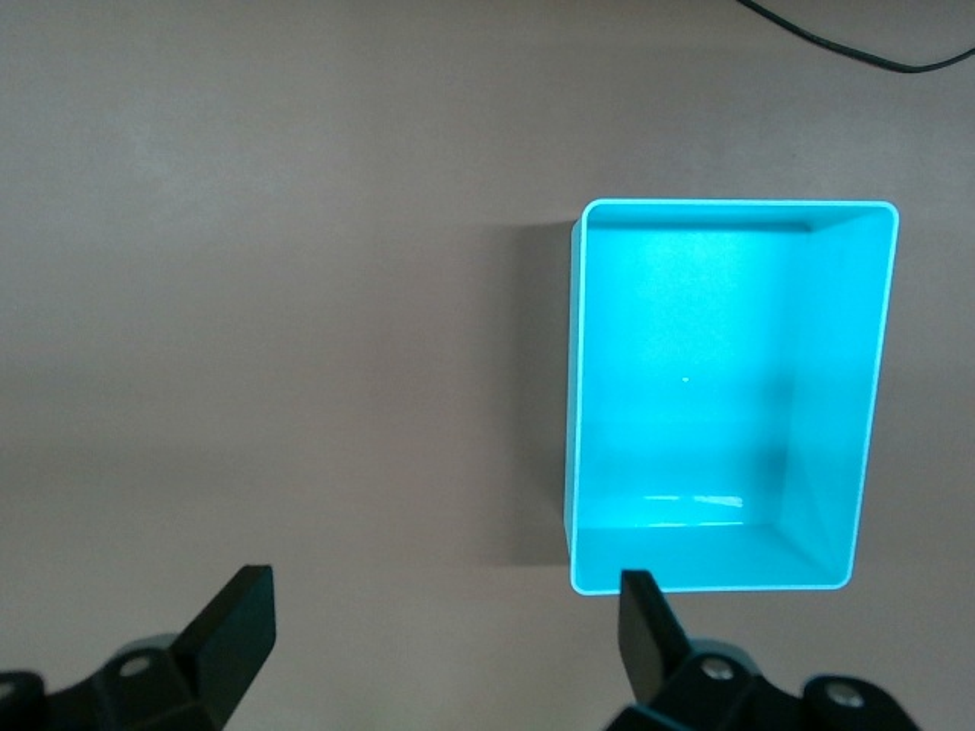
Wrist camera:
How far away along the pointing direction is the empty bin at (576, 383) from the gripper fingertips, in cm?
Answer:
about 30.0 cm
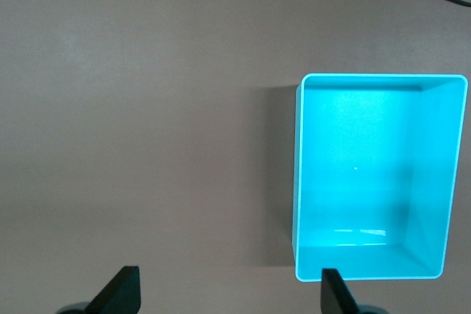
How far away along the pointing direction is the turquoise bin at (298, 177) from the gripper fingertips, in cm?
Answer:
about 30.4 cm
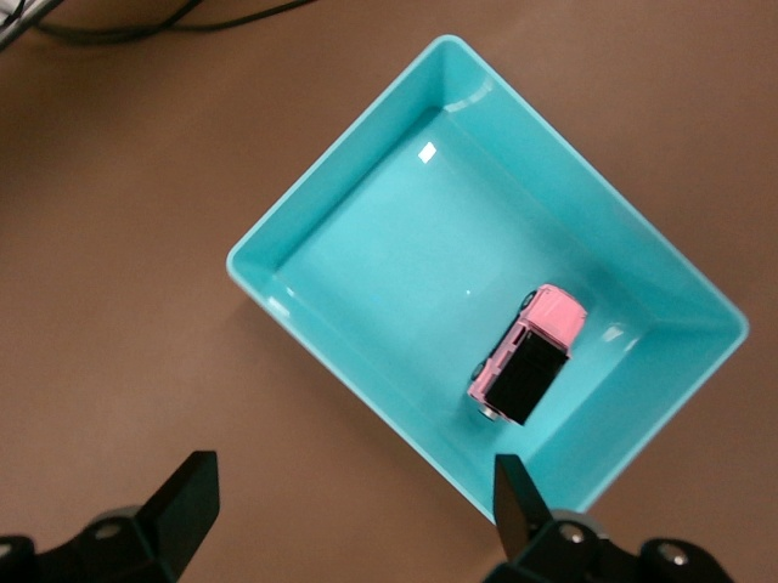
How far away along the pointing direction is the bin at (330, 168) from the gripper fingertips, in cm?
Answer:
about 21.3 cm
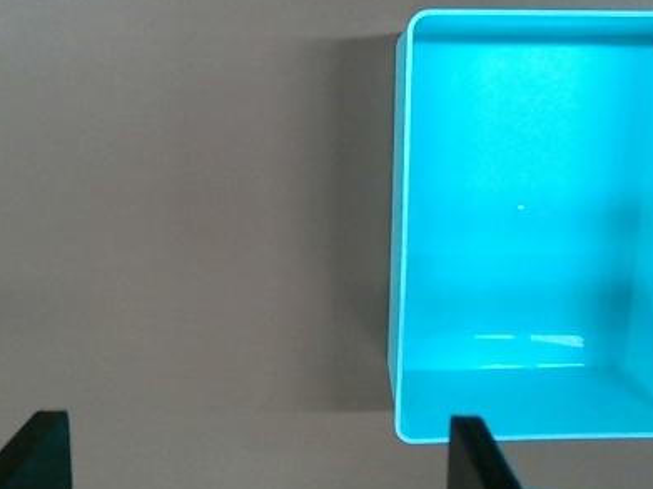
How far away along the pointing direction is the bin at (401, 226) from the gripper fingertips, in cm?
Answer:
about 30.3 cm
